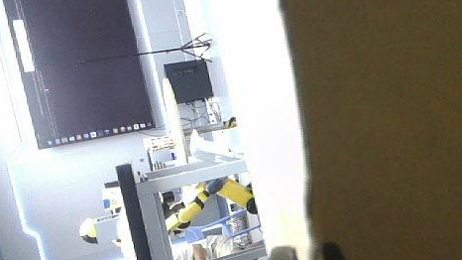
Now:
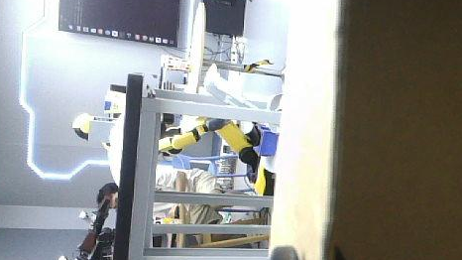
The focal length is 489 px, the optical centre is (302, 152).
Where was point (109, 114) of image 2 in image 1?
[111, 211]
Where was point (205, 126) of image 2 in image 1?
[206, 191]
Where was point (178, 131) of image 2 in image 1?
[182, 205]
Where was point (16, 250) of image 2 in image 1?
out of view
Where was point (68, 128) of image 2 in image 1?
[77, 238]
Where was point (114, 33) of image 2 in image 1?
[93, 134]
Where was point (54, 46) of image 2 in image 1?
[39, 165]
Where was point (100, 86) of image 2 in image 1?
[95, 188]
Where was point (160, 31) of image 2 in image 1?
[135, 117]
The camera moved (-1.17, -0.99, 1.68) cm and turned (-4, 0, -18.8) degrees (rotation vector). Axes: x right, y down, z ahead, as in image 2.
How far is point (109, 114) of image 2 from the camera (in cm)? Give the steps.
In image 1: (111, 211)
Lens distortion: small
Corrected for the turn = (111, 211) rotated by (4, 0, 18.8) degrees = (108, 113)
Parallax in x = 108 − 109 = -1 px, too small to triangulate
Estimated depth ≈ 249.3 cm
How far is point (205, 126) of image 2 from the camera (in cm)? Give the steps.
In image 1: (206, 191)
Lens distortion: small
Corrected for the turn = (206, 191) rotated by (4, 0, 18.8) degrees = (204, 124)
Parallax in y = 124 − 126 = -2 px, too small to triangulate
Estimated depth ≈ 309.0 cm
